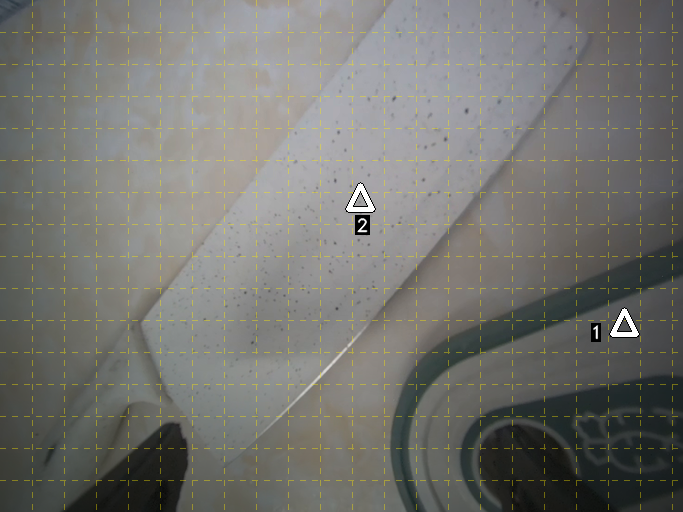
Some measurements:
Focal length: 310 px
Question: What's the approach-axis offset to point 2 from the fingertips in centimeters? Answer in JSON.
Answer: {"answer_cm": 4.8}

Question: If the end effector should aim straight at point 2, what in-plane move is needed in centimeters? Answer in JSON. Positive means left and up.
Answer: {"left_cm": -0.5, "up_cm": 5.0}

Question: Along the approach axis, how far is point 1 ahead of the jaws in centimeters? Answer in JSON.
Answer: {"answer_cm": 0.9}

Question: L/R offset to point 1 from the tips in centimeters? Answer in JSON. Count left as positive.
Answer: {"left_cm": -8.1}

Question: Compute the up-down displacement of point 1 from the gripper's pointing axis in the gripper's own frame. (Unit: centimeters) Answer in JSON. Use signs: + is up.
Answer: {"up_cm": 2.9}

